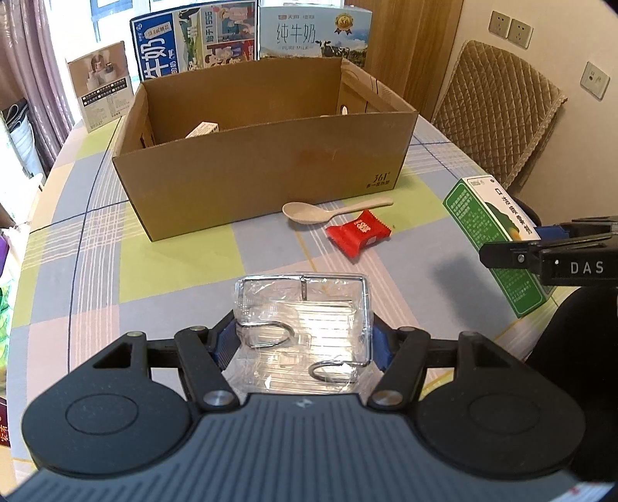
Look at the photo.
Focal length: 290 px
point 413,186 z distance from camera: 398mm.
farther of point 404,350 and point 293,301: Point 293,301.
far object point 177,239 vs point 149,117: Point 149,117.
point 308,241 z-depth: 321mm.
distance camera to point 321,253: 313mm.
point 293,301 → point 413,186 length: 327mm.
